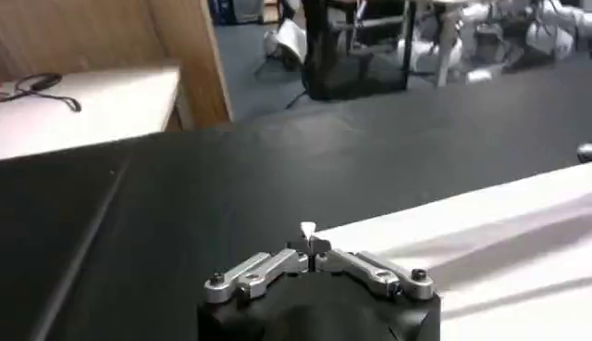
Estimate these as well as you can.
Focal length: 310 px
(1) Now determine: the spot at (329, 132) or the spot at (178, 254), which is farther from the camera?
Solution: spot at (329, 132)
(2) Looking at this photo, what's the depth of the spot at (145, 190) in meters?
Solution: 0.446
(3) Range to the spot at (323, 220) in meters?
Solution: 0.364
